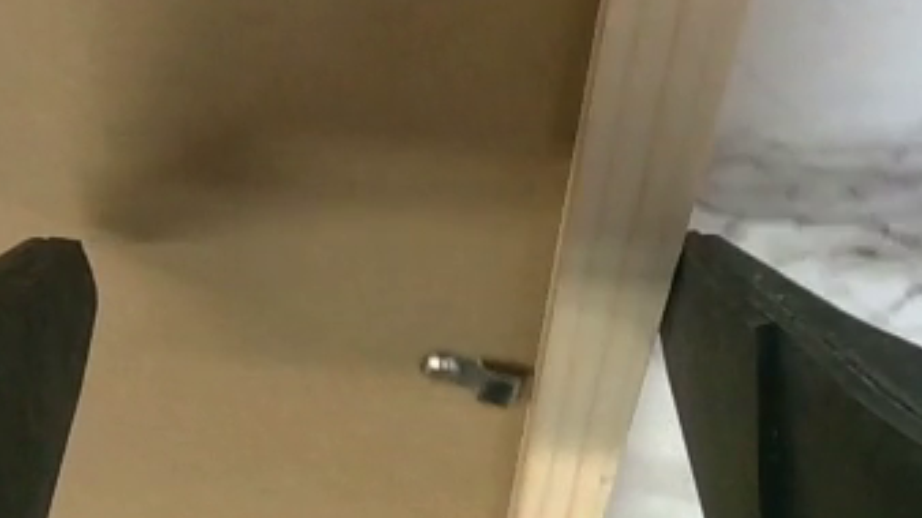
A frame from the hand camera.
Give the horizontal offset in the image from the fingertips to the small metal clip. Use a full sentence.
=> The TCP must translate sideways to align with the small metal clip, by 1.8 cm right.
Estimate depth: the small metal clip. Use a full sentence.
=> The small metal clip has a depth from the camera of 17.3 cm.
